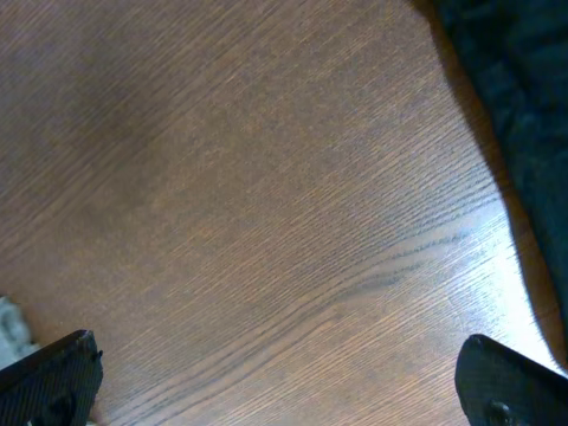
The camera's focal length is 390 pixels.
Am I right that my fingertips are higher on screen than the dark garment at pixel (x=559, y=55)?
no
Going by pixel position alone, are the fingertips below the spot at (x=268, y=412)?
no
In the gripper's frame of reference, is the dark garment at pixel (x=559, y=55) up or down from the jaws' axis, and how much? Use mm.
63 mm up
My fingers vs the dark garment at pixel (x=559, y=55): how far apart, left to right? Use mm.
147 mm right
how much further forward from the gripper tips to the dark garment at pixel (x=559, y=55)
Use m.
0.146 m
